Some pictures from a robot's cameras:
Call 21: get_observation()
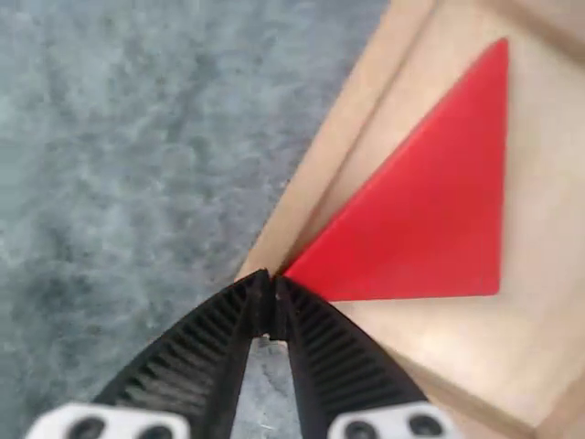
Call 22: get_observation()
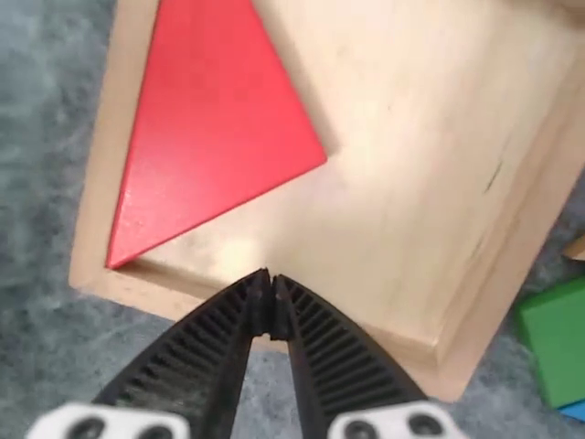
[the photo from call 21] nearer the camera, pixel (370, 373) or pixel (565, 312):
pixel (370, 373)
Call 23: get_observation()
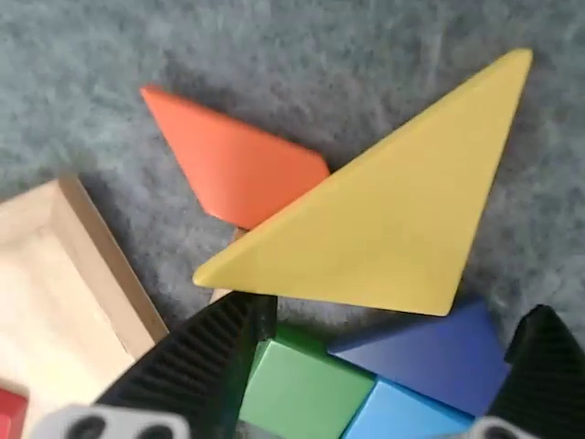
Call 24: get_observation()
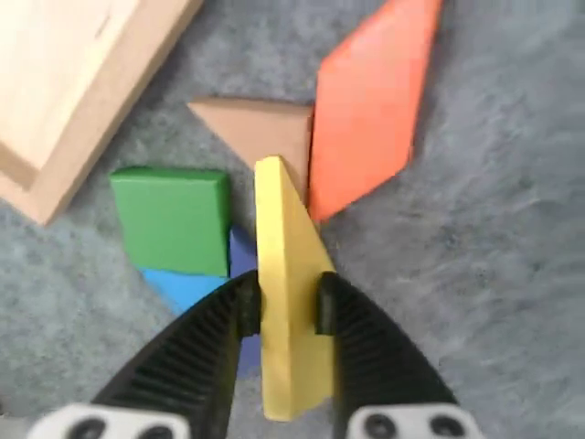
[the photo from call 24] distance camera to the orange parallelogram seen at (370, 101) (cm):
11.3
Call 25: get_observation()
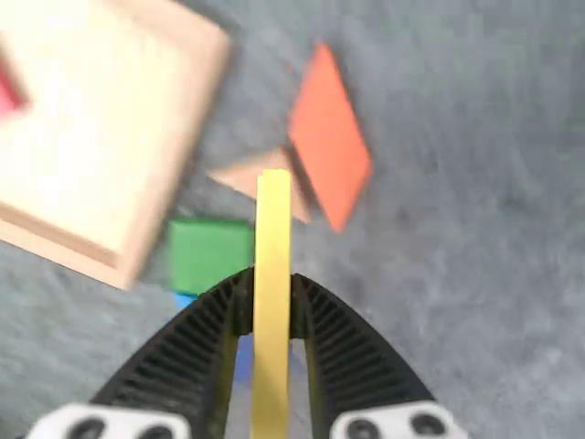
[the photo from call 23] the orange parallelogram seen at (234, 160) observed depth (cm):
11.1
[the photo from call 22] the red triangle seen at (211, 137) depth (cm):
13.6
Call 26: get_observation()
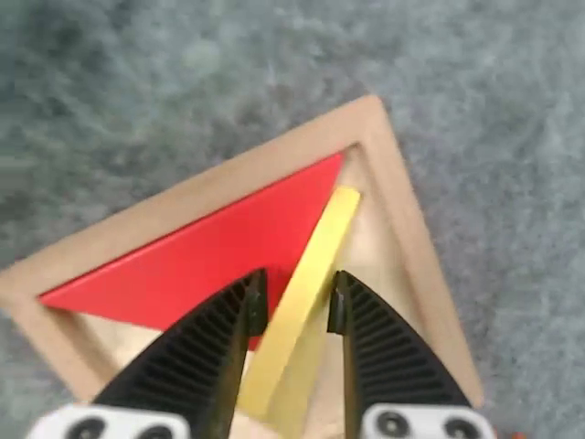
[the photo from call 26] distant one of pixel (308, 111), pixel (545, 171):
pixel (545, 171)
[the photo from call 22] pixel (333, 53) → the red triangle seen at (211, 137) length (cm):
4.7
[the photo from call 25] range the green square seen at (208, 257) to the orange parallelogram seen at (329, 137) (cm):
8.0
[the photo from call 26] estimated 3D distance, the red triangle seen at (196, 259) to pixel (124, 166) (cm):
3.8
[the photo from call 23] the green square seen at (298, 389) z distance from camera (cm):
13.7
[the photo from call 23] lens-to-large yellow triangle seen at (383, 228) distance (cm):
11.3
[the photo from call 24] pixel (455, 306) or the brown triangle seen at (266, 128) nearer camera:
brown triangle seen at (266, 128)
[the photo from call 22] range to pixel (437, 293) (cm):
14.4
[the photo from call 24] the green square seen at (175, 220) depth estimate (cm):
14.0
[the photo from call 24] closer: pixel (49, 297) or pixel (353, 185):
pixel (353, 185)
